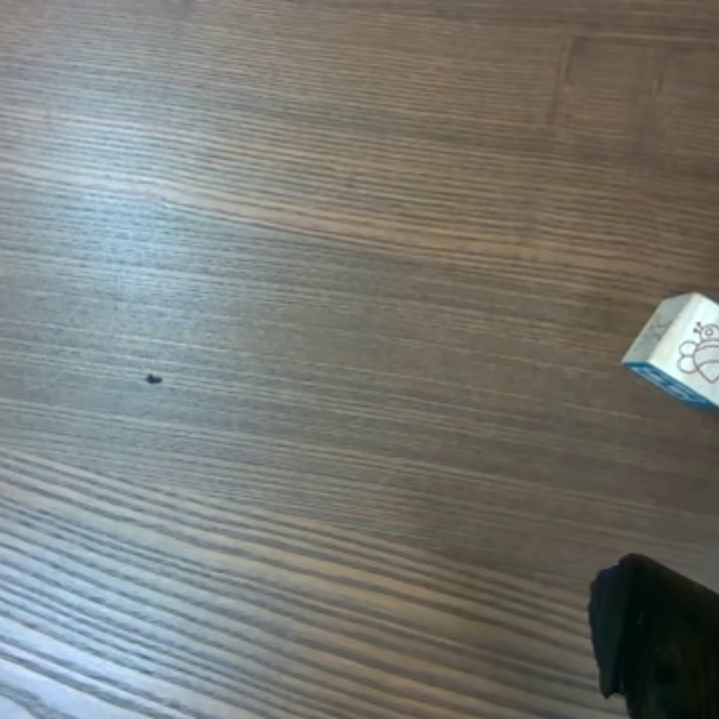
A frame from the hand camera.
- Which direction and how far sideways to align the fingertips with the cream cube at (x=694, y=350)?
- 14.0 centimeters right.
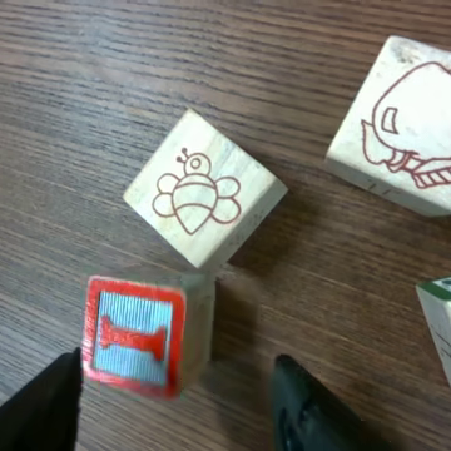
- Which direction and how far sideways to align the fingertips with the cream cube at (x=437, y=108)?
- 5.5 centimeters right.
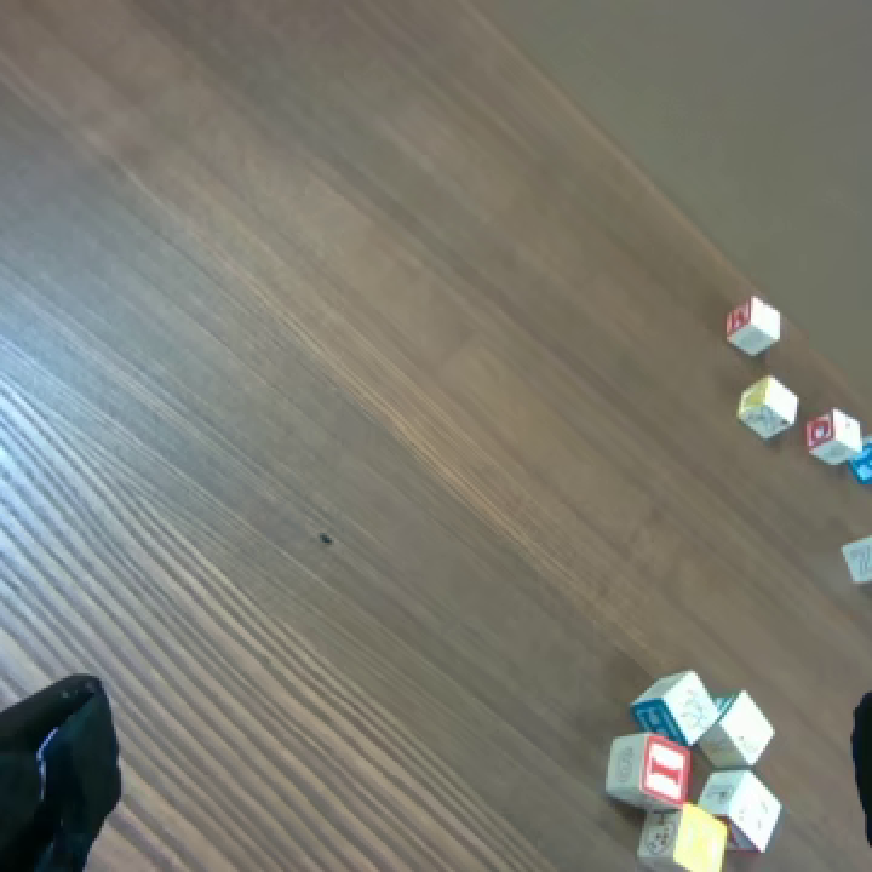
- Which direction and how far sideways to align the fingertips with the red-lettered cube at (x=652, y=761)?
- 7.7 centimeters right.
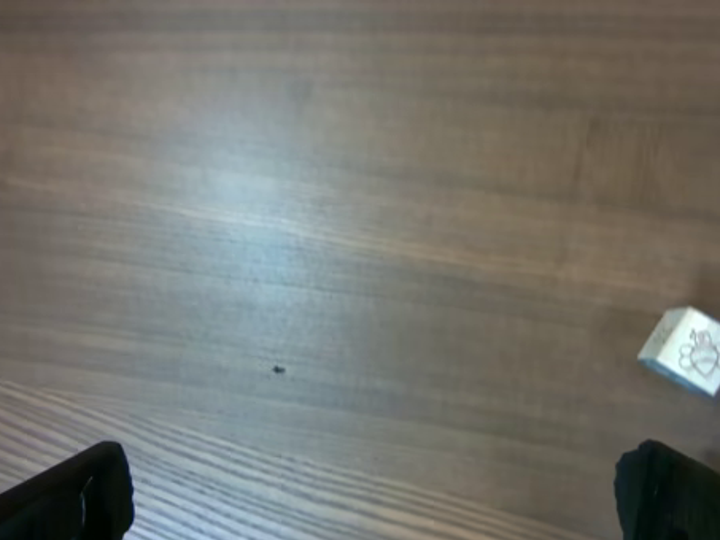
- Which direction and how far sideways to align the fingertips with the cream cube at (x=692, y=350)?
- 14.3 centimeters right.
